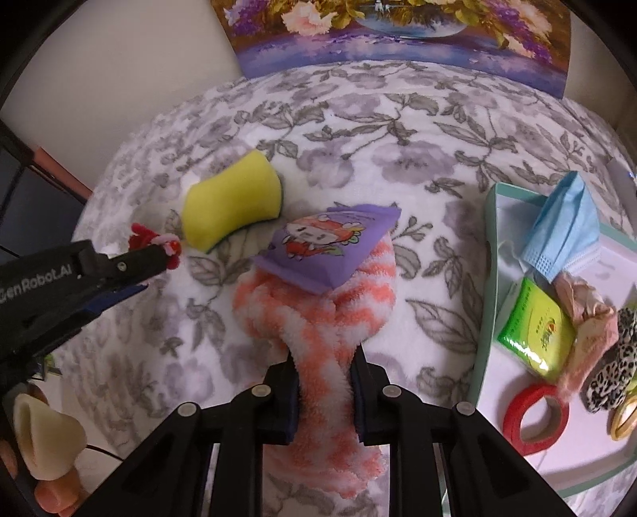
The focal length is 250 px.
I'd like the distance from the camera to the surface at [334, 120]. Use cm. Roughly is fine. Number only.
23
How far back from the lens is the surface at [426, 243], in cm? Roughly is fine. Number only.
17
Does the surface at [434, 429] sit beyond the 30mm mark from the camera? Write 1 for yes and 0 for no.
1
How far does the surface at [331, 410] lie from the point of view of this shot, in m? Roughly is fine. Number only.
0.08
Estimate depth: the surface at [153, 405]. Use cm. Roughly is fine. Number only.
18
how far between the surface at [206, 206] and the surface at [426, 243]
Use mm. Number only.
184
